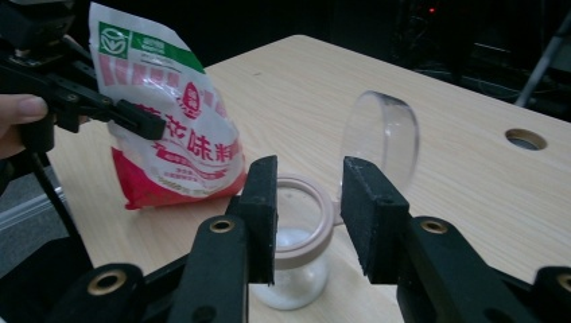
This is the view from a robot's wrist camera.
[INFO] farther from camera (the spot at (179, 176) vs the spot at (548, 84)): The spot at (548, 84)
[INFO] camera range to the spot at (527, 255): 28.2 cm
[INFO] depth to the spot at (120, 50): 21.3 cm
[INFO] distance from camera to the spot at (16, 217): 114.2 cm
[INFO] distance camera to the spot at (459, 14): 157.8 cm
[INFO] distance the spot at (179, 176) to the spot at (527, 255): 34.2 cm
